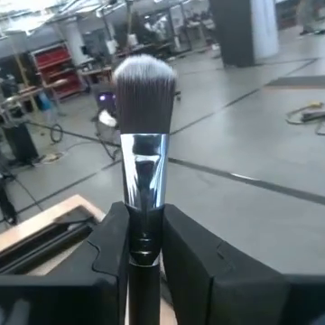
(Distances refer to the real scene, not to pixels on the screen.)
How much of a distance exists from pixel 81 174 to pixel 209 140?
1.347 meters

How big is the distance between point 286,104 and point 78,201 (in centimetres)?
324.8

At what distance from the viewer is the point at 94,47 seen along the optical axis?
4906mm

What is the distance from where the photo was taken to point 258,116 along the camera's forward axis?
326.3 cm

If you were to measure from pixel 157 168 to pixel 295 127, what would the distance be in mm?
2940

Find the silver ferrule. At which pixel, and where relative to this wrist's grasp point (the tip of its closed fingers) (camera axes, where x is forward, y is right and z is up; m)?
(142, 243), offset (-0.009, 0.000, -0.009)

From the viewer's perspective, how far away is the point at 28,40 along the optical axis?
454.7 cm

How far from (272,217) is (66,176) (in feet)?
6.810

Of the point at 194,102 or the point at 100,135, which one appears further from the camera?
the point at 194,102

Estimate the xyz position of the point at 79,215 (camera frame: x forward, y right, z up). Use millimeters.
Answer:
(509, -148, -95)

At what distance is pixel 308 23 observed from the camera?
5.311 metres

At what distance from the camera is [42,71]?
15.534 ft

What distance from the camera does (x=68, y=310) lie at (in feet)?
0.116

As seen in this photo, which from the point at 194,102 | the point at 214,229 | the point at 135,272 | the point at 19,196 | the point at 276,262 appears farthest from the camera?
the point at 194,102

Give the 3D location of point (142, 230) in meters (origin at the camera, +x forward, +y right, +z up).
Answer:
(0.100, -0.007, -0.023)

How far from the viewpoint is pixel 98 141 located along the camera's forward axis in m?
3.834

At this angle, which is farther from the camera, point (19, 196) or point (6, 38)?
point (6, 38)

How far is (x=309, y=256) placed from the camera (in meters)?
1.458
